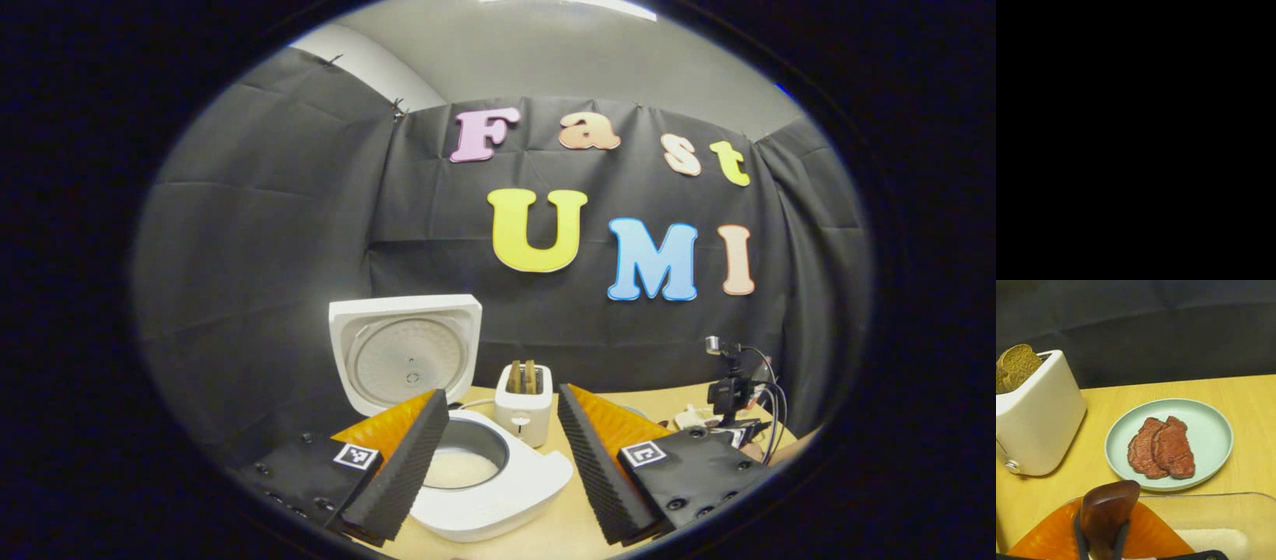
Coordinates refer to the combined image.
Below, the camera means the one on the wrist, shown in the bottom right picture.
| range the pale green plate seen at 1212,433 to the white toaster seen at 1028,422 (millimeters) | 318 |
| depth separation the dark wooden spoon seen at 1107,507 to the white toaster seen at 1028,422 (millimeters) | 237 |
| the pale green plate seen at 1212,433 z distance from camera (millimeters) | 413 |
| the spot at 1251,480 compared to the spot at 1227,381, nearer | spot at 1251,480 |
